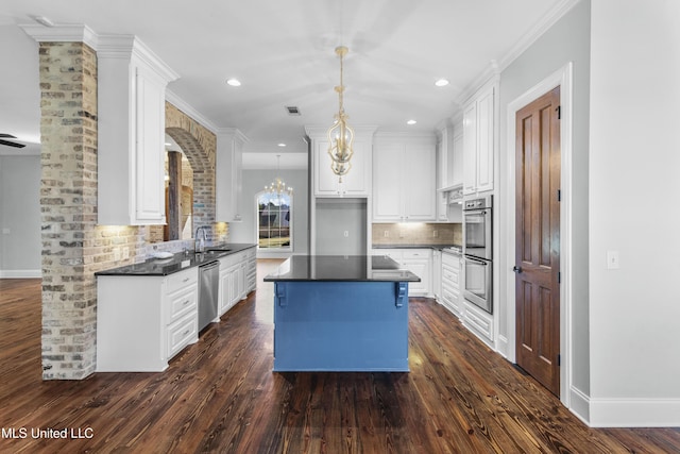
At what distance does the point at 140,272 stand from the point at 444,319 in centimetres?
375

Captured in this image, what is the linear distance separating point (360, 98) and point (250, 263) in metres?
3.46

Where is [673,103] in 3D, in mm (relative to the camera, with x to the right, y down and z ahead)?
(2233, -826, 2215)

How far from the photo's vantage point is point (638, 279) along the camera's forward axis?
222 centimetres

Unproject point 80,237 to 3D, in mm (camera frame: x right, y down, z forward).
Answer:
(-2222, 91, 2826)

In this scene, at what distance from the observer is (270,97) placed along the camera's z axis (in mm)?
4258

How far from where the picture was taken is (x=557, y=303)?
8.38ft

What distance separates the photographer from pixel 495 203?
3.48 meters

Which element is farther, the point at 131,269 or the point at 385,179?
the point at 385,179

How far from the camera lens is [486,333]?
3732 millimetres

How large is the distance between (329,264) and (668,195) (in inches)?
105

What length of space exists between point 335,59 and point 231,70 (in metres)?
1.15

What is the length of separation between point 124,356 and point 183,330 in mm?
574

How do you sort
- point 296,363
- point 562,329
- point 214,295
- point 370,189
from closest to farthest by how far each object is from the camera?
point 562,329 < point 296,363 < point 214,295 < point 370,189

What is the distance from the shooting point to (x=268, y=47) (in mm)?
3072

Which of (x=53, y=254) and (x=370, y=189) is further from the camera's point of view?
(x=370, y=189)

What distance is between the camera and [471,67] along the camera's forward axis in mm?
3496

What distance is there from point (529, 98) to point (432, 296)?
3611 millimetres

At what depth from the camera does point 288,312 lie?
118 inches

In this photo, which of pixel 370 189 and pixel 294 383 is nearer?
pixel 294 383

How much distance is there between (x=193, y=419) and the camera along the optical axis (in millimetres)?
2297

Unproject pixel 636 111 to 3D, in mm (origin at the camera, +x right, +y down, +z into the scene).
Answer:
(1988, -775, 2211)

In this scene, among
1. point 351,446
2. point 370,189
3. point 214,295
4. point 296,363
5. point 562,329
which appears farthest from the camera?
point 370,189
